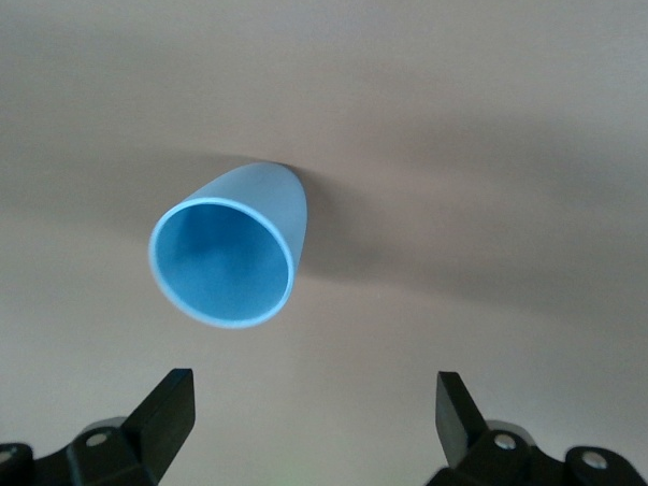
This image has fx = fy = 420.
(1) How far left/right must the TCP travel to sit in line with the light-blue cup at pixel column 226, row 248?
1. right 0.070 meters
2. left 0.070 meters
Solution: 2. left 0.070 meters
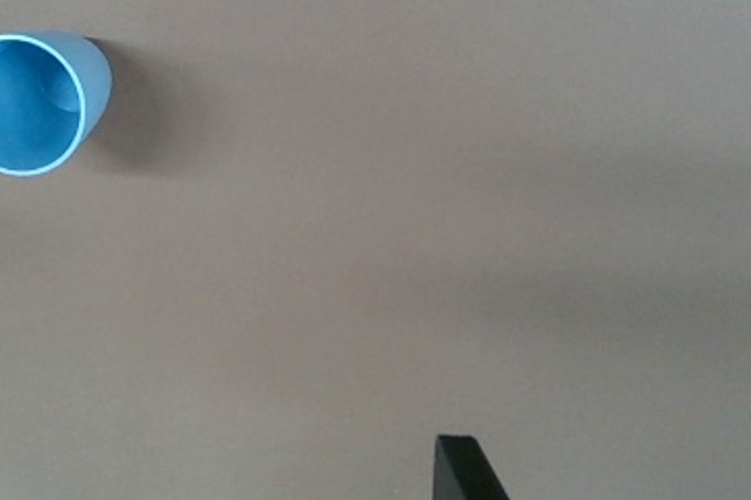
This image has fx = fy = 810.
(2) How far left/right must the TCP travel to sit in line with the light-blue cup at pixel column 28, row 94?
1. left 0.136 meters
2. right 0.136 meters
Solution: 1. left 0.136 meters
